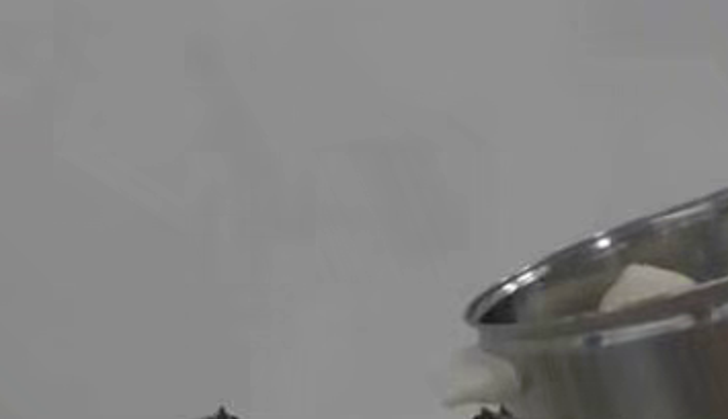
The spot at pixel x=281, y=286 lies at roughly 0.692 meters from the camera.
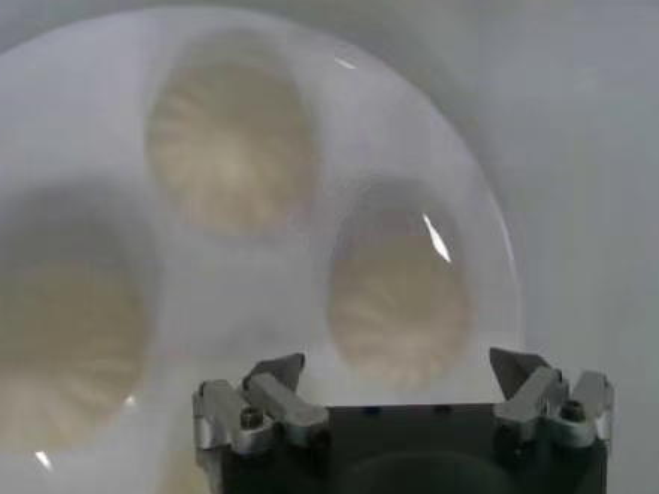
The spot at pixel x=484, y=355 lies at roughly 0.288 meters from the camera.
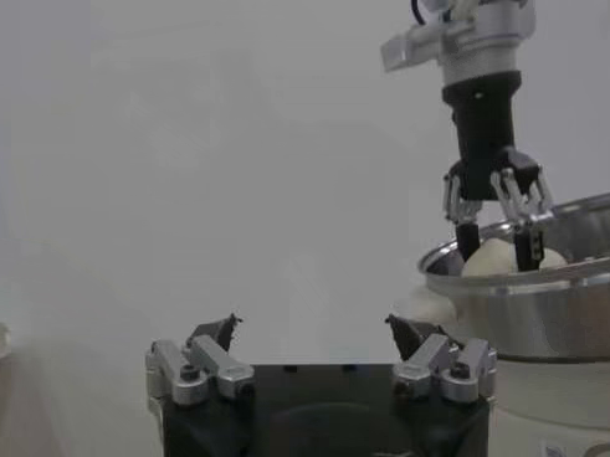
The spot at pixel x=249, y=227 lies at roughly 0.680 meters from the camera.
